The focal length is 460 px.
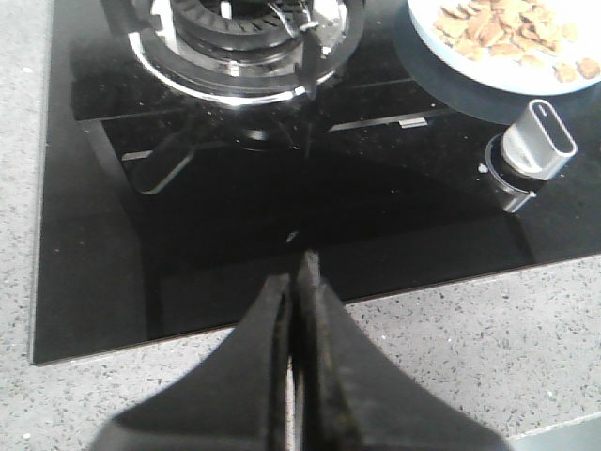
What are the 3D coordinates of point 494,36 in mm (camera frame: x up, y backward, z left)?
(131, -362, -151)

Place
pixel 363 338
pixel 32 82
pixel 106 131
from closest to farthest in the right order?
pixel 363 338 < pixel 106 131 < pixel 32 82

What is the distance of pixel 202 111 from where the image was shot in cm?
32.8

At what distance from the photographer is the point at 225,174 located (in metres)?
0.303

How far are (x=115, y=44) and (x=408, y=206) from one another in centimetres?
25.2

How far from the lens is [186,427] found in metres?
0.054

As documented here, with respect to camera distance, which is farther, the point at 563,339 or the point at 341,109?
the point at 341,109

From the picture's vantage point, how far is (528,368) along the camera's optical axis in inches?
10.09

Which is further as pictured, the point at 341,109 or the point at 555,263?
the point at 341,109

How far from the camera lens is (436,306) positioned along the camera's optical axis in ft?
0.888

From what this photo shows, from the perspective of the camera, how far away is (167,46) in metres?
0.335

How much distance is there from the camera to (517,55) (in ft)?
1.190

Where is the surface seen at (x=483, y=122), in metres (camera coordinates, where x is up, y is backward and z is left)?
(0.060, -0.338, -0.133)

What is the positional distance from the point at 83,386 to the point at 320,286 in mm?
188

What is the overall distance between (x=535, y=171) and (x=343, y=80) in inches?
5.88

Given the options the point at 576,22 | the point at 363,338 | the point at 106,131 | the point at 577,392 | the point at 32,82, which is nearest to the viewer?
the point at 363,338

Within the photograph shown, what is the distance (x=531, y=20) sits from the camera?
0.382 metres

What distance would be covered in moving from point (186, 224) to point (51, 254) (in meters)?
0.078

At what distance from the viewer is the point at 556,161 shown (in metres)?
0.285

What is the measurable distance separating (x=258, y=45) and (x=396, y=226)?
0.525 ft

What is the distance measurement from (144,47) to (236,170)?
4.76 inches

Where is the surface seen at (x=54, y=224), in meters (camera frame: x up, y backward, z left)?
(-0.012, -0.279, 0.148)

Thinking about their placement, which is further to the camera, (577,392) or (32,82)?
(32,82)
